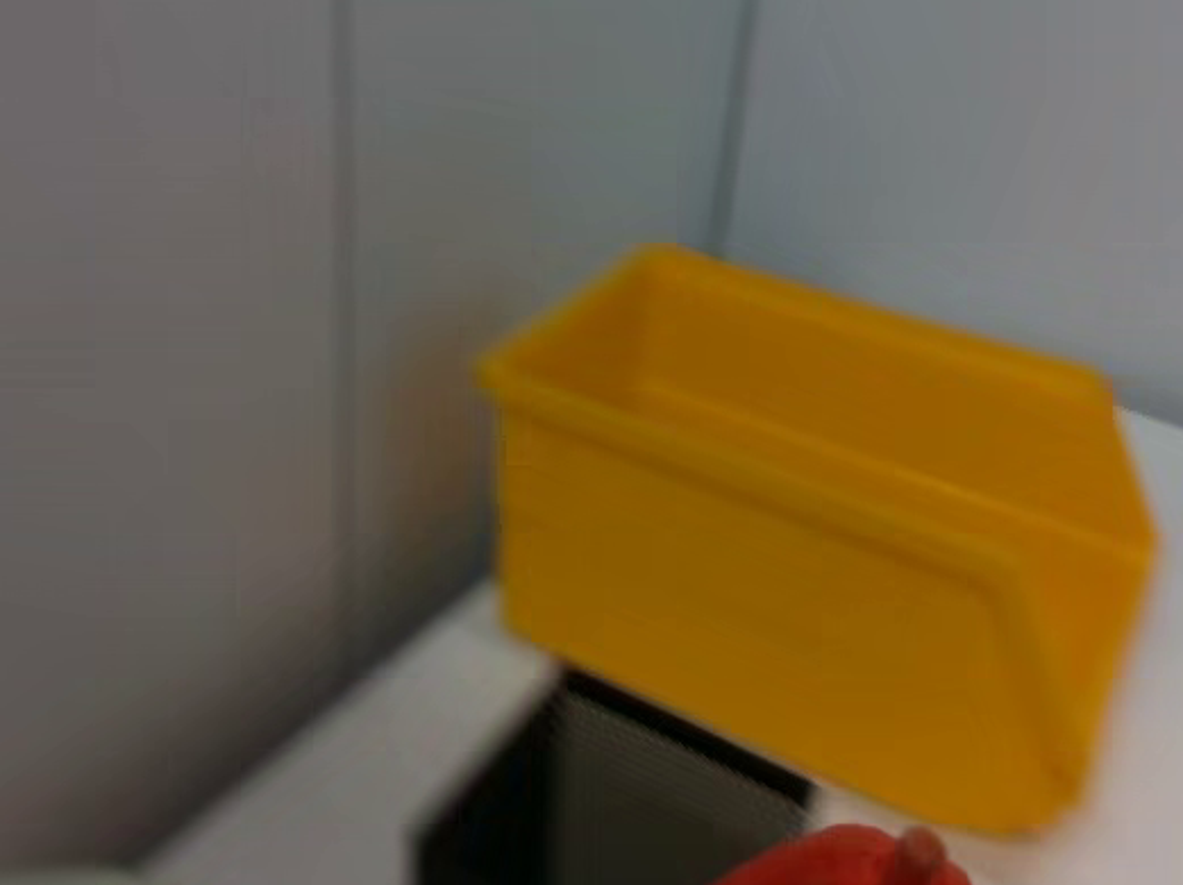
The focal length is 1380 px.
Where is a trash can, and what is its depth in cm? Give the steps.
Position in the image: (816, 523)
Edges: (498, 447), (1131, 630)
Span in pixels = √((1131 - 498)² + (630 - 447)²) = 659 px
Actual span ≈ 21.8 cm
Distance = focal length × actual span / span in pixels = 1380 × 21.8 / 659 = 45.7 cm
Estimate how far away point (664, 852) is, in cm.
33.9
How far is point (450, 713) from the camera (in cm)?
48.7
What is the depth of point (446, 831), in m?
0.302
